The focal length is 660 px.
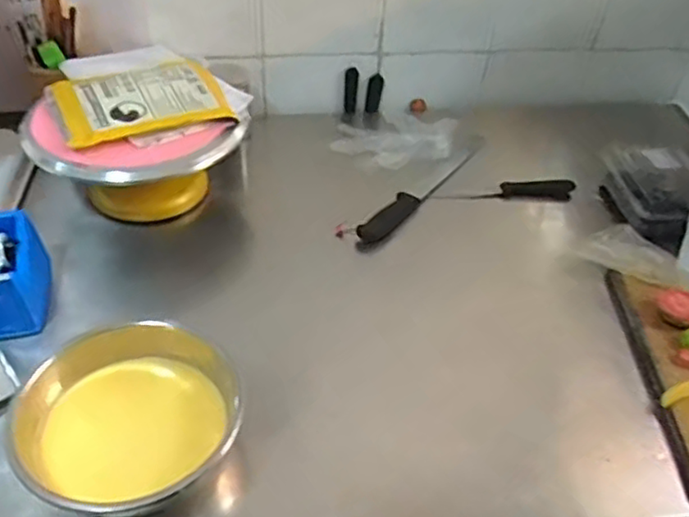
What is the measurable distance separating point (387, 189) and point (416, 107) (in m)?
0.22

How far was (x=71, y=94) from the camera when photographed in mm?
897

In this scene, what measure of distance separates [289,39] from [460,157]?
35.4cm

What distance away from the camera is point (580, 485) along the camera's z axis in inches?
26.29

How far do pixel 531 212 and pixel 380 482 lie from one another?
525 millimetres

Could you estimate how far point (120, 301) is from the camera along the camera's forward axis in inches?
37.24

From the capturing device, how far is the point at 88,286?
0.94 meters

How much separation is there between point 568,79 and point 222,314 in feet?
2.67

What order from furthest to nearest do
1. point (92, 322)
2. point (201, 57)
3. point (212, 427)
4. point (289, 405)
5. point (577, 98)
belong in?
point (577, 98), point (201, 57), point (92, 322), point (289, 405), point (212, 427)

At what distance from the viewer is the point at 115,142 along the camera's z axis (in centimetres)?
84.4

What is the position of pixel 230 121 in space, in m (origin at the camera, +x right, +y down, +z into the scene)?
(-0.154, -0.186, 0.893)

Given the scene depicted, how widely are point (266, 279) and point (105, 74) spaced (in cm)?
38.3

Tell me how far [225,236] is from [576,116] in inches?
30.35

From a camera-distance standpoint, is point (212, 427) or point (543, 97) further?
point (543, 97)

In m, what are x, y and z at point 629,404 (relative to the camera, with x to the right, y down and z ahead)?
(0.326, 0.168, 0.746)

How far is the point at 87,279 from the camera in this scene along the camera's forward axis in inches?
36.79

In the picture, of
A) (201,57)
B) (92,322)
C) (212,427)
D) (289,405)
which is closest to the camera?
(212,427)

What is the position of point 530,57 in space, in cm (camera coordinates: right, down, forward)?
(35.9, -38.9, 126.9)

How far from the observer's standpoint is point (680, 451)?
691 millimetres

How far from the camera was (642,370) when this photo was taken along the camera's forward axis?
0.78m

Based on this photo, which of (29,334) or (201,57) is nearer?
(29,334)

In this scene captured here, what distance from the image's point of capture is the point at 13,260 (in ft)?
2.53

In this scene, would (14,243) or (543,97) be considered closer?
(14,243)
